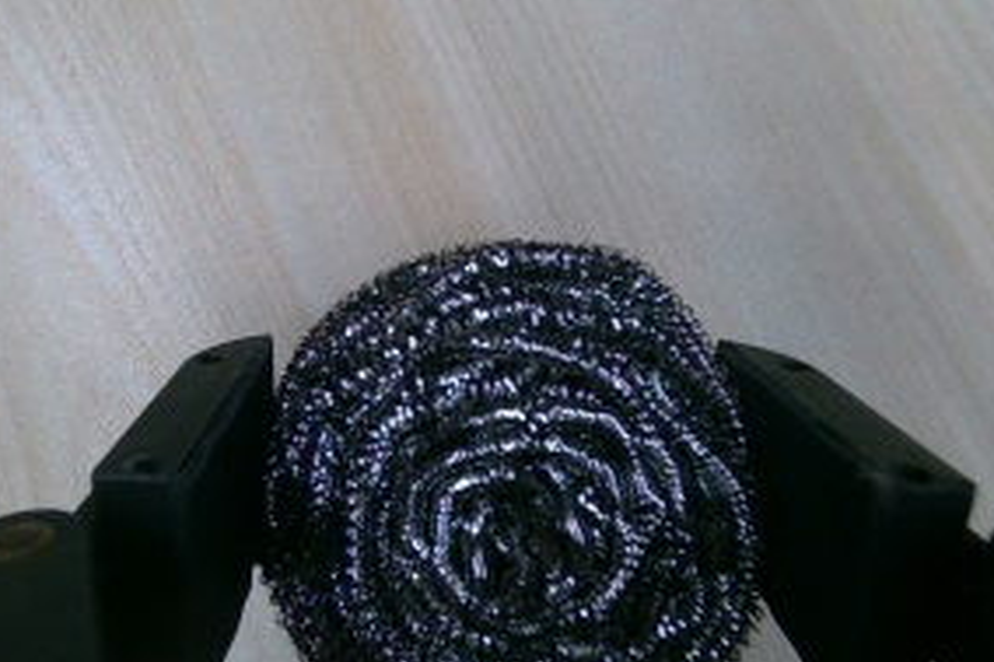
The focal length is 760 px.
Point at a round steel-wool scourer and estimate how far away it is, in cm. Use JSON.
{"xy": [512, 569], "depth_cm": 6.7}
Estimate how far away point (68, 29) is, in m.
0.121
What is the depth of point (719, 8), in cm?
11.8
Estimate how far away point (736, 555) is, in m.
0.071
